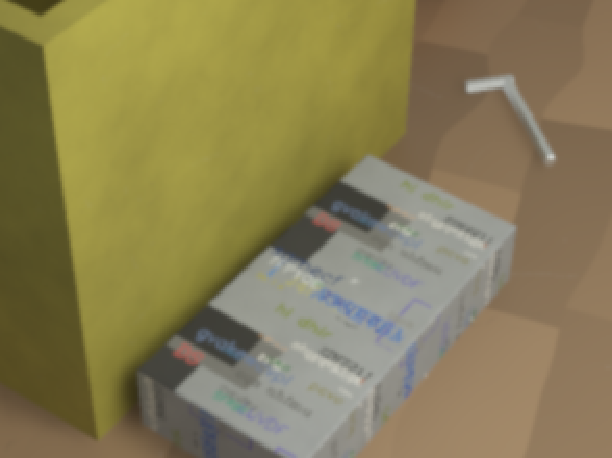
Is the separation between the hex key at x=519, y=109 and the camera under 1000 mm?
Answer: yes
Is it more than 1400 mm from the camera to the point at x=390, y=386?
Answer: no
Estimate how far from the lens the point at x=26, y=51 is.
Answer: The camera is 501 mm from the point at x=26, y=51.
